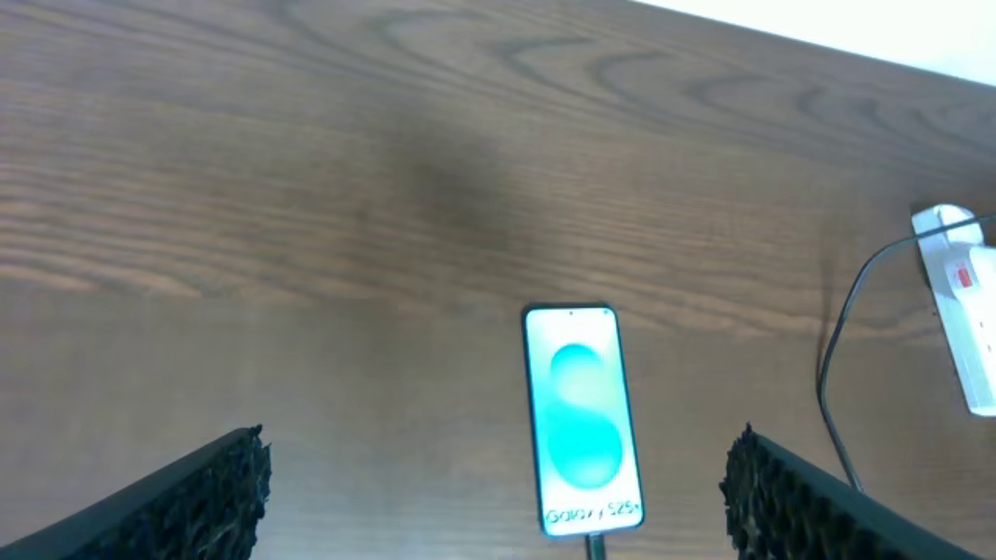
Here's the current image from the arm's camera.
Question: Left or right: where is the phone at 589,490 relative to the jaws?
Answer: right

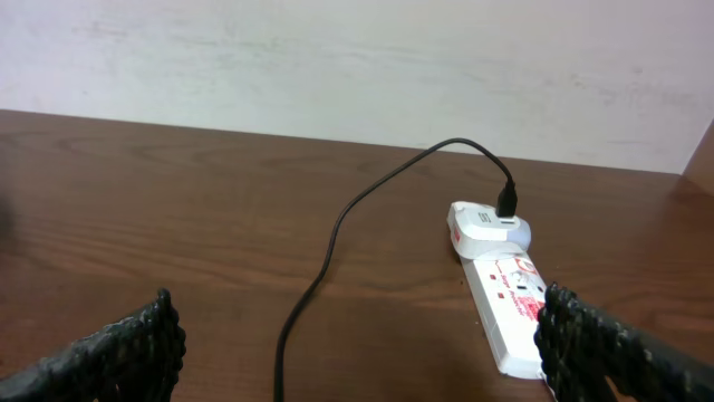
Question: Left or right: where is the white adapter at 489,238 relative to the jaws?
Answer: right

